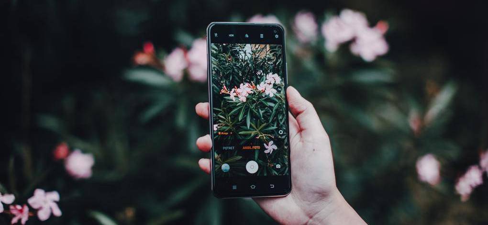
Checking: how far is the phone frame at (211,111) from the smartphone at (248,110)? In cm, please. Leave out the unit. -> 3.6
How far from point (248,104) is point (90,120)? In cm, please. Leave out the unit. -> 32.4
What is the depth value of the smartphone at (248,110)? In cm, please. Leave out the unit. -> 47.3
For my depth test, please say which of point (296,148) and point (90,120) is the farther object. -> point (90,120)
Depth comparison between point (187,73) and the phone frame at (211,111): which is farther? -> point (187,73)
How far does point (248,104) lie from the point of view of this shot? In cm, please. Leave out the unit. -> 47.4
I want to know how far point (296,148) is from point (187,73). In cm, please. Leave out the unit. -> 22.5
